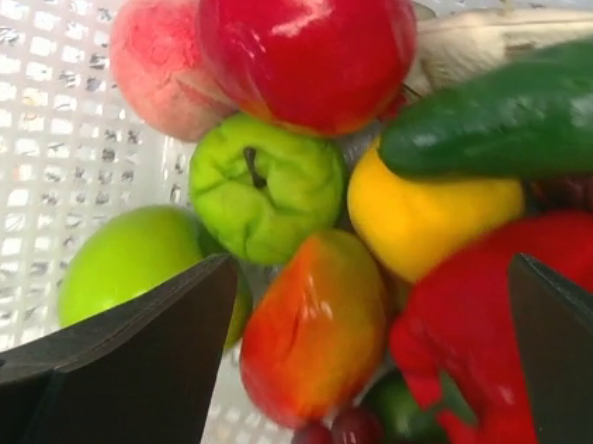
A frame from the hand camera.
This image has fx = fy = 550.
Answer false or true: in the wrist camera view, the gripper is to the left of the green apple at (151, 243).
false
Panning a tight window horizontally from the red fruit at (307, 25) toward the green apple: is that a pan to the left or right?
left
